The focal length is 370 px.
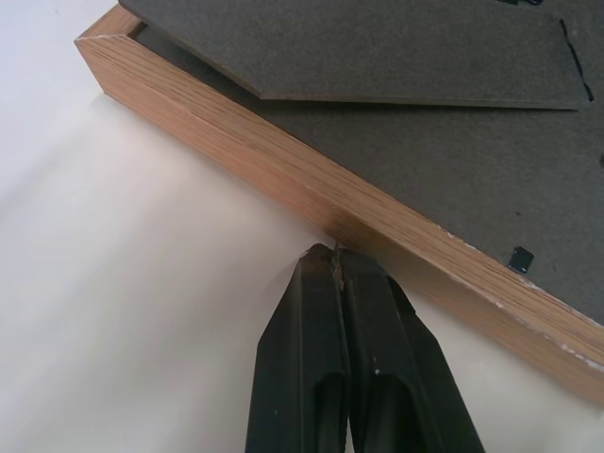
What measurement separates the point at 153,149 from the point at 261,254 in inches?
1.80

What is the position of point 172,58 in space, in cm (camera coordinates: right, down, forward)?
(-3.2, -4.2, 9.2)

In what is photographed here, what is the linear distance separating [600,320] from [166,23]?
0.124 meters

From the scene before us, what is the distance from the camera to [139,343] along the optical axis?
9.3 centimetres

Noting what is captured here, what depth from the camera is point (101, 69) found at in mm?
94

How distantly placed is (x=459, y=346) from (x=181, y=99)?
3.58 inches

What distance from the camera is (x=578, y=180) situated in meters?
0.097

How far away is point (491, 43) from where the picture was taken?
107 millimetres

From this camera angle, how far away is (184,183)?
0.353ft

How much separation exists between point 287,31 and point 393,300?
69mm

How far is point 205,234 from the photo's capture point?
104 mm

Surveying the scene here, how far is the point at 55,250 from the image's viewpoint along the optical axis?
99 millimetres

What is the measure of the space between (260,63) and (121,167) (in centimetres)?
5.2

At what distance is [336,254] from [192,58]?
0.059 meters

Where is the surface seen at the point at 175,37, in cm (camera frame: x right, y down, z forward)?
(-3.0, -4.6, 8.8)

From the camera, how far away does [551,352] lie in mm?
83

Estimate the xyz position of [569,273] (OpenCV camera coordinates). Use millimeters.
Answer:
(64, 11, 88)

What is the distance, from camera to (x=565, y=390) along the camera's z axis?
0.308 ft
